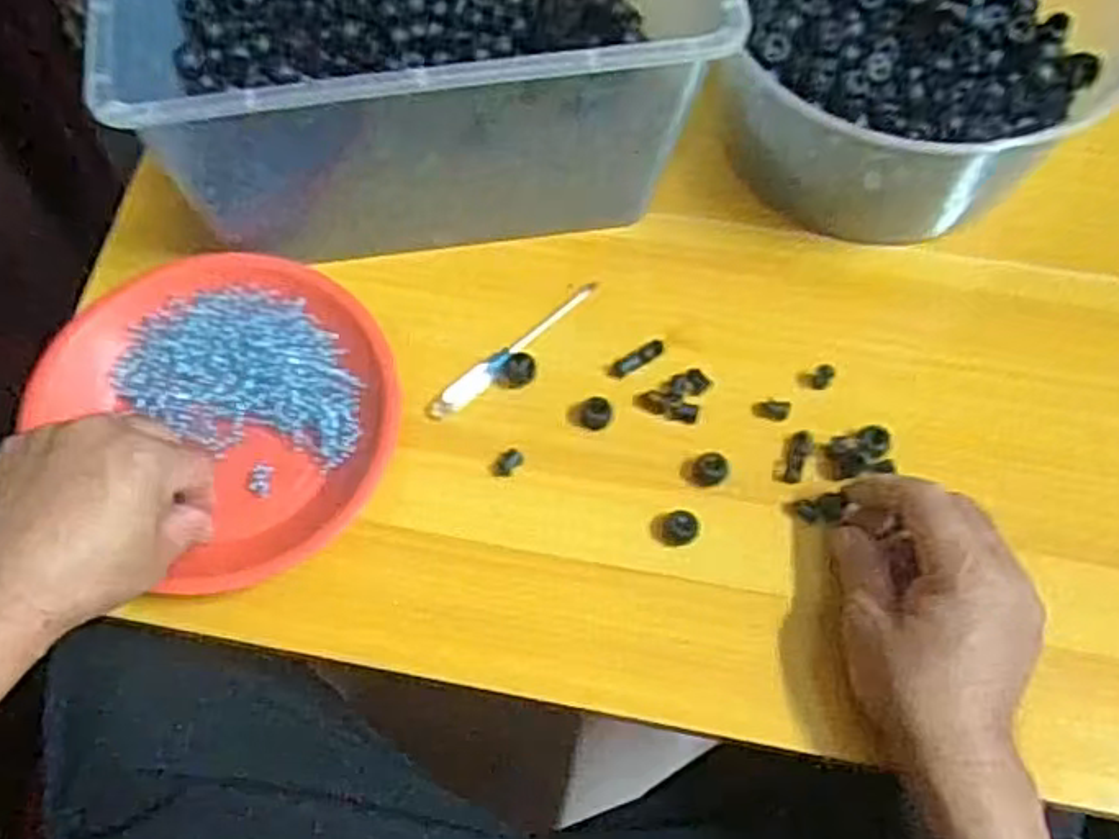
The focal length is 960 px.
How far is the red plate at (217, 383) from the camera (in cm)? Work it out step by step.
Edges: (155, 587), (399, 385)
Actual size ≈ 17.0 cm
Size in pixels = √((399 - 155)² + (587 - 385)²) = 317 px
Depth = focal length · actual size / size in pixels = 960 · 17.0 / 317 = 51.5 cm
